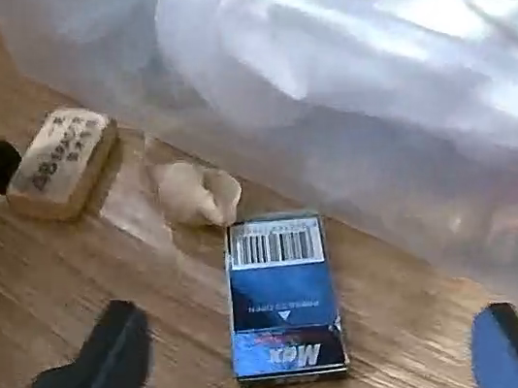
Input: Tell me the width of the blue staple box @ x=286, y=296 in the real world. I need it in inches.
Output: About 1.0 inches.
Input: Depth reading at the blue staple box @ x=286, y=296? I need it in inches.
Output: About 5.8 inches.
